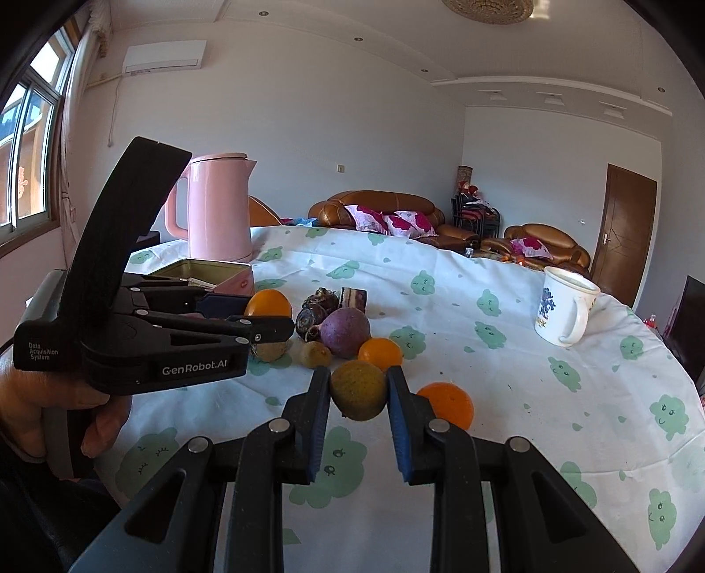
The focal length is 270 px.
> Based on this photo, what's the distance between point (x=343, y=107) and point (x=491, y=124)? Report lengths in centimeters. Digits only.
269.8
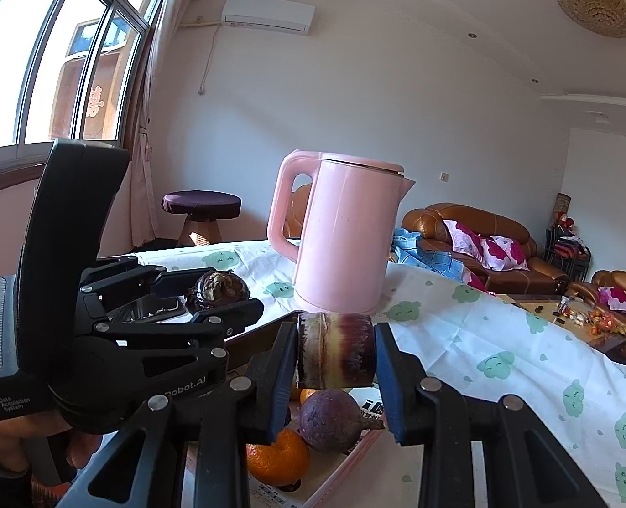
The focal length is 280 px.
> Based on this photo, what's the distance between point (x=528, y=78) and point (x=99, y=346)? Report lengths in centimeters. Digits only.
426.3
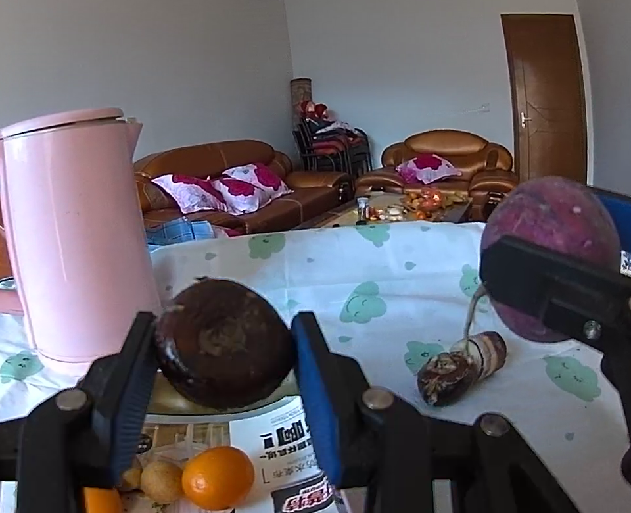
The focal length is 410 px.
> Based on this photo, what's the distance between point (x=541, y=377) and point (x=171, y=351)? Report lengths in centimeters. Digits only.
30.4
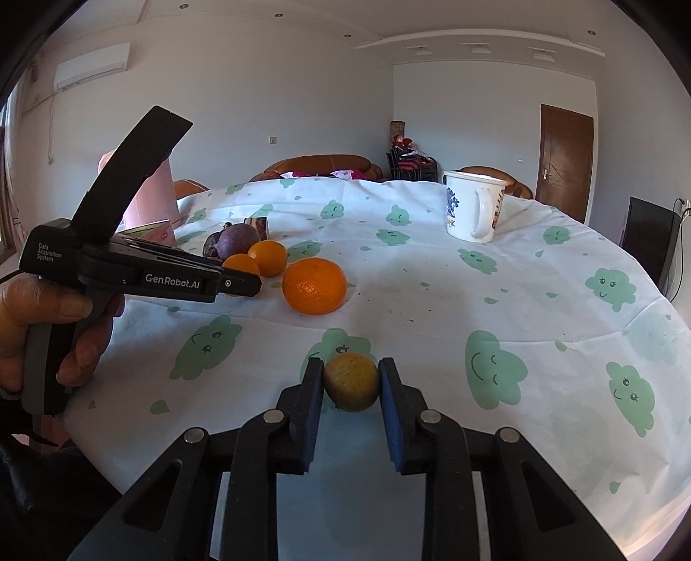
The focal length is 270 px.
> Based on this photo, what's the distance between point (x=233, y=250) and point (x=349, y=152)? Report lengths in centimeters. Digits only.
388.2
